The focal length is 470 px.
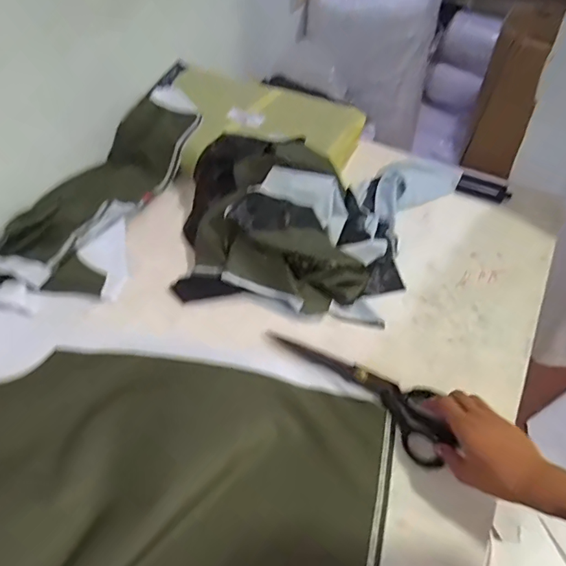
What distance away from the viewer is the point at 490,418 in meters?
0.514

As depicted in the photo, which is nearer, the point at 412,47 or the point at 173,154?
the point at 173,154

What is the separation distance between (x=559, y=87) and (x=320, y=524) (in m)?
0.760

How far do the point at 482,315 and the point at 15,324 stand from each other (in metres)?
0.691

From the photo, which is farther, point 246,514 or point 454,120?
point 454,120

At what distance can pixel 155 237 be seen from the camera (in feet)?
2.623

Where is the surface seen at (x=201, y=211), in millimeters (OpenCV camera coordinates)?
(-143, -126, 820)

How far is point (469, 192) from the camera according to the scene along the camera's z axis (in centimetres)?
86.9

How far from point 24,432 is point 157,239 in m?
0.348

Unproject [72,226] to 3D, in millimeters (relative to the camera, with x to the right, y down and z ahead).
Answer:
(-368, -99, 814)

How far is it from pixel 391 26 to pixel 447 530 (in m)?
1.304

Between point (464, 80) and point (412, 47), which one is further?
point (464, 80)

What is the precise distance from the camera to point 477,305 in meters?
0.705

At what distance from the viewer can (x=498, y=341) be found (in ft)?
2.206

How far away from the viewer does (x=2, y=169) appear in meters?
0.711

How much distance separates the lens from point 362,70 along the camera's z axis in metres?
1.480

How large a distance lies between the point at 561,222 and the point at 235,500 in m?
0.914

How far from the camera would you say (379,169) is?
92.7cm

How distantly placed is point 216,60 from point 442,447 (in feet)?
4.343

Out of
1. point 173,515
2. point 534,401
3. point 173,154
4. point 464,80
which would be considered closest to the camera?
point 173,515

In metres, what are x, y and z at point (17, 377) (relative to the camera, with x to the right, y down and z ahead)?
(-0.375, 0.134, 0.657)

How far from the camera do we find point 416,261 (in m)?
0.753

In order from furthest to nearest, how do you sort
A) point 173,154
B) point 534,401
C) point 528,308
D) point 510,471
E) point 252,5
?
1. point 534,401
2. point 252,5
3. point 173,154
4. point 528,308
5. point 510,471
